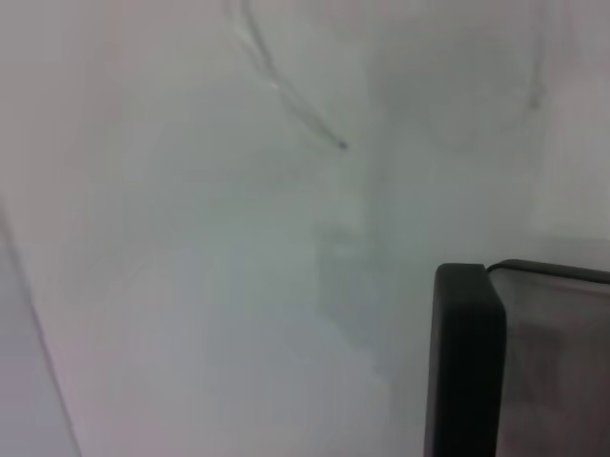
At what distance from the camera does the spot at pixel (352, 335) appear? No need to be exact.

Roughly 282 mm

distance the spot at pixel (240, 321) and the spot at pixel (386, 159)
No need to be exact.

Roughly 118 mm

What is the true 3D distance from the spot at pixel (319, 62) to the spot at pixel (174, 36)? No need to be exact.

Roughly 87 mm

